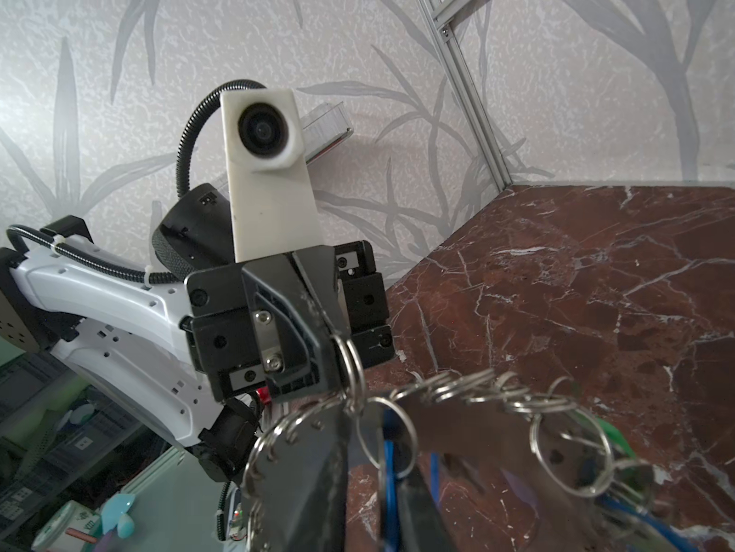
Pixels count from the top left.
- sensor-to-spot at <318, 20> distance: 64.7 cm
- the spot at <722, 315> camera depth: 31.2 cm
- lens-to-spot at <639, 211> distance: 47.6 cm
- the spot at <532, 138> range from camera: 69.4 cm
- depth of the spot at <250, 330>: 15.6 cm
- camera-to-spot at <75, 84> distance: 56.1 cm
